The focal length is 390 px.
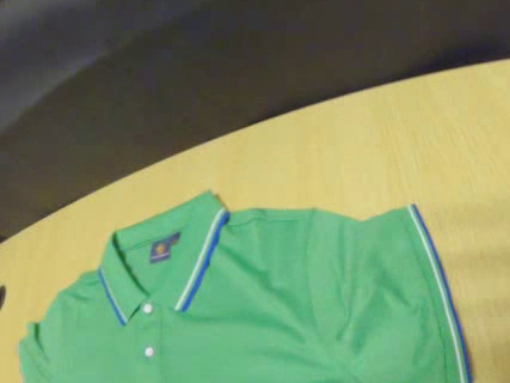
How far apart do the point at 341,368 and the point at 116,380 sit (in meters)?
0.226

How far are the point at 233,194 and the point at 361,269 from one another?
0.569 ft

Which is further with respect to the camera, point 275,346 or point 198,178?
point 198,178

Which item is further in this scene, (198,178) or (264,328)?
(198,178)

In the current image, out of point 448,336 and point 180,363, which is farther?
point 180,363

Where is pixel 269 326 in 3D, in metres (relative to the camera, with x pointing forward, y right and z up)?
(0.266, 0.006, -0.111)

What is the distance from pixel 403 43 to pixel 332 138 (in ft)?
0.453

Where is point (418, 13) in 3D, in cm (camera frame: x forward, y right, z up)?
(32.3, 14.3, 20.8)

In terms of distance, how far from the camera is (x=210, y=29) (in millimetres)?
358

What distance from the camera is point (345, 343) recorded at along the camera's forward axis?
23.4 cm

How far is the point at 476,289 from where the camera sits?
0.209 m

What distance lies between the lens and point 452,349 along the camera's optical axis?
0.633ft

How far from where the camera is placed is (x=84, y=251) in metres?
0.485

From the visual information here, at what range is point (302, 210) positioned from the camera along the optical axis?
331 mm

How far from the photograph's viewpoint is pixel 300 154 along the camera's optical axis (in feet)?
1.266

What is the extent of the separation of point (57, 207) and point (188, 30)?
0.416 meters

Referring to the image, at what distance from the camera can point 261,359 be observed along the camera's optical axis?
250 millimetres
